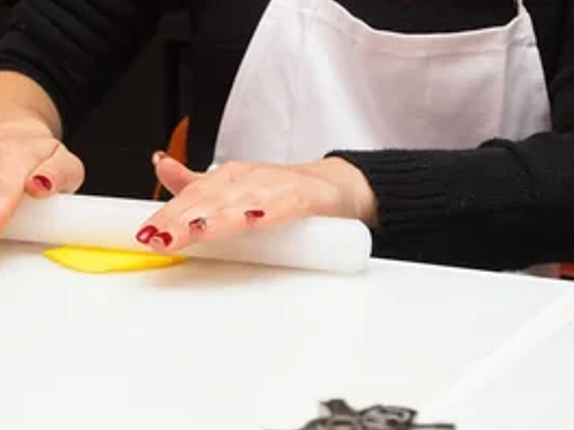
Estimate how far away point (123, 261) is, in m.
0.917
